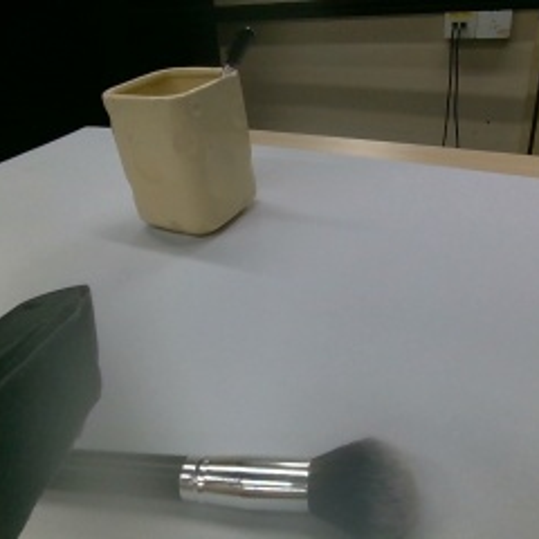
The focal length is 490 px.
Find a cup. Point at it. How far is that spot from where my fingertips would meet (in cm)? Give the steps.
Where the fingertips would meet: at (327, 297), depth ≈ 11.2 cm
Cup: at (176, 108), depth ≈ 31.7 cm
Ahead = object depth - fingertip depth = 31.7 - 11.2 = 20.5 cm
Right of the fingertips ≈ -8.2 cm
Down from the fingertips ≈ -11.1 cm
Total distance = √(ahead² + right² + down²) = √(20.5² + (-8.2)² + (-11.1)²) = 24.7 cm
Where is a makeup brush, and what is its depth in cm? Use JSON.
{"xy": [351, 486], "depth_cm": 16.9}
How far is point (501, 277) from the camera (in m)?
0.293
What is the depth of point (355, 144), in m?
0.565
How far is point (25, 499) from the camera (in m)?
0.068
